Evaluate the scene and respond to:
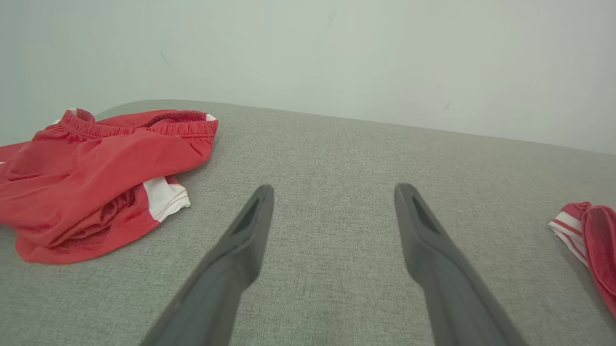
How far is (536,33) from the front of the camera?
1.768 ft

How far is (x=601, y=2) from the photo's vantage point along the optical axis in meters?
0.503

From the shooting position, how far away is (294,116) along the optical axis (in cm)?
46.0

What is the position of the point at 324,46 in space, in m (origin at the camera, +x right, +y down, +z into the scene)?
(0.033, -0.242, 0.582)

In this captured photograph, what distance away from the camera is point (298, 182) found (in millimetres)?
294

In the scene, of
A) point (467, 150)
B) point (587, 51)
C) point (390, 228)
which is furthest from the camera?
point (587, 51)

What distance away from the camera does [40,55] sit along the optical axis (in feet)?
2.055

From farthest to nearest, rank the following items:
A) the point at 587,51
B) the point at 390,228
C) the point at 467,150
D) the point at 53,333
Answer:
the point at 587,51, the point at 467,150, the point at 390,228, the point at 53,333

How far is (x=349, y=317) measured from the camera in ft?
0.621

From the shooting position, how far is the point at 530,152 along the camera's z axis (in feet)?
1.376

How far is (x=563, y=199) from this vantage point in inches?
12.13

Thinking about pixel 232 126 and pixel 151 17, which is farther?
pixel 151 17

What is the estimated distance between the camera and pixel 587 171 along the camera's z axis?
380mm

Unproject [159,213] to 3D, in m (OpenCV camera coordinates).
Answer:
(-0.116, 0.032, 0.242)

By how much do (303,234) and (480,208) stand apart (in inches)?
6.96

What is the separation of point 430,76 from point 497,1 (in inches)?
6.68

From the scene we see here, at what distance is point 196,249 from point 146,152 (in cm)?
9.8

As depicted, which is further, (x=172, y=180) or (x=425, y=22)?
(x=425, y=22)

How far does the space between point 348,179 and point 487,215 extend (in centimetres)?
13.8

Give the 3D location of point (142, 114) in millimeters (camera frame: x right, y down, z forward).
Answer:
(-198, -70, 375)

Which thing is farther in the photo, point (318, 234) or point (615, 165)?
point (615, 165)

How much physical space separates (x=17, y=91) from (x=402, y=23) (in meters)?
0.811

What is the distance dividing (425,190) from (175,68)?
1.798 ft
